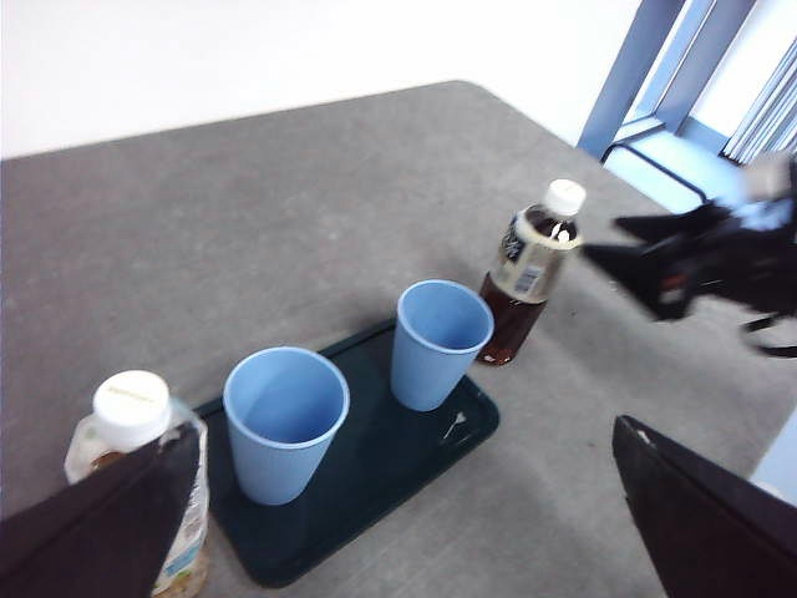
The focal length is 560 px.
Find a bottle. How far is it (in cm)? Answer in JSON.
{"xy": [541, 237], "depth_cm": 50.4}
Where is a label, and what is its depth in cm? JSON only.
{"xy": [524, 273], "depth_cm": 52.9}
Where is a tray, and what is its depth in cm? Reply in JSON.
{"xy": [389, 449], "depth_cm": 50.9}
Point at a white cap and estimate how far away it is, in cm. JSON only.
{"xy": [131, 401], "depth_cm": 25.3}
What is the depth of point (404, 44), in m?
1.00
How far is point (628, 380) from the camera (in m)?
0.65
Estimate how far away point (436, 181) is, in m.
0.86
